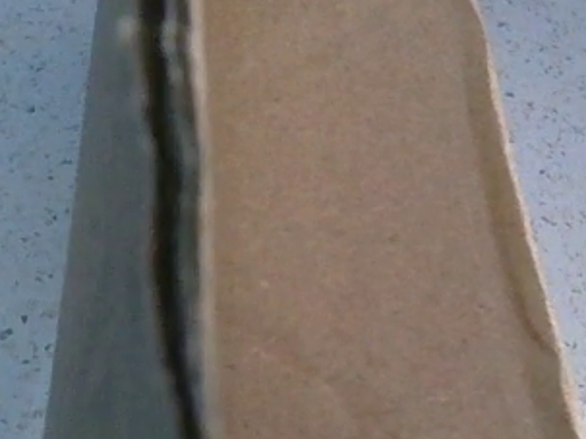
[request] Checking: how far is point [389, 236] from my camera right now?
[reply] Approximately 7.8 cm.
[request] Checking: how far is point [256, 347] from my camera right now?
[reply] Approximately 6.9 cm.
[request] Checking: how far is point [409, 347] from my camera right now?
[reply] Approximately 7.0 cm.
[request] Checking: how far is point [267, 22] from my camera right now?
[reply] Approximately 9.5 cm.
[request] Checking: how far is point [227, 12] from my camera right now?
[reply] Approximately 9.5 cm.
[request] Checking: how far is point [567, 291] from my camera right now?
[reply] Approximately 28.4 cm.
